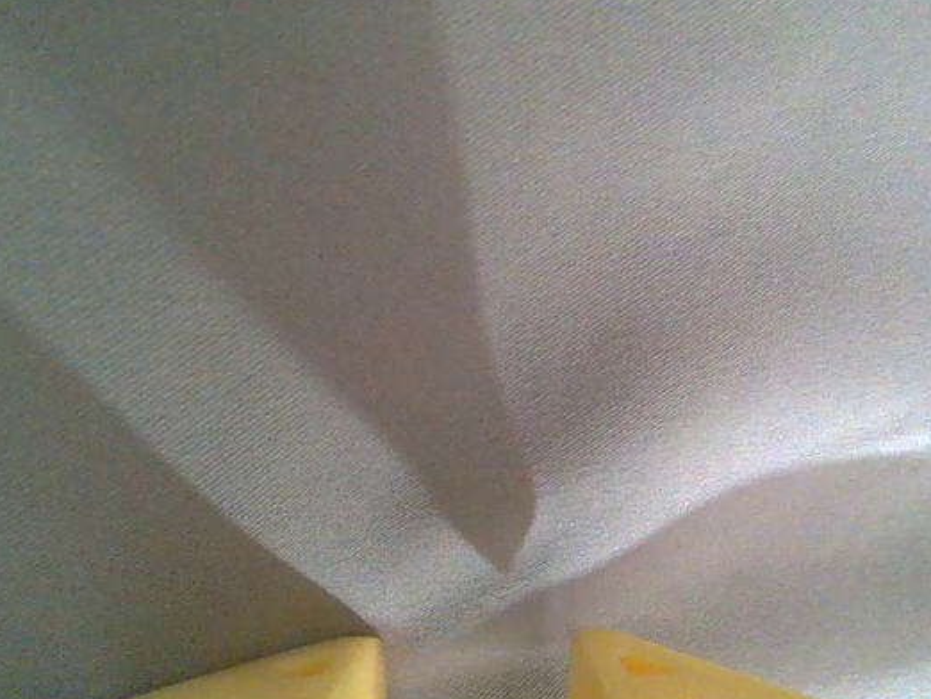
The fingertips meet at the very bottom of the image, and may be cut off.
Q1. Looking at this frame, how far are the fingertips from the khaki skirt at (682, 243)?
A) 1.4 inches
B) 2.4 inches
A1. B

